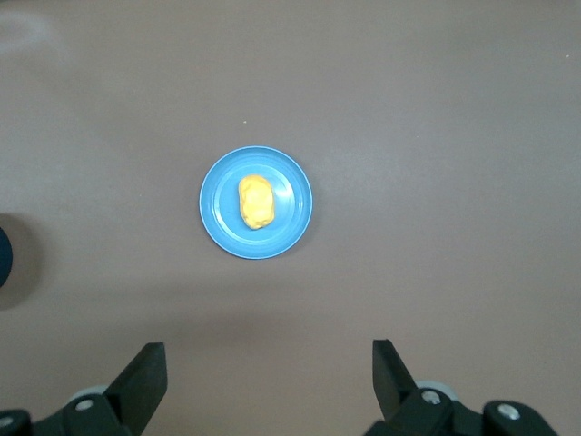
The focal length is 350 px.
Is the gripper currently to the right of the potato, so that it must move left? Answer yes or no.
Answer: yes
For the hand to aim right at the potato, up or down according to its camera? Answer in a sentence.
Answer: To point right at the potato, the image-frame shift for the gripper is up.
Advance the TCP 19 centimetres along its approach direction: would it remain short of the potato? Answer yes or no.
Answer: yes
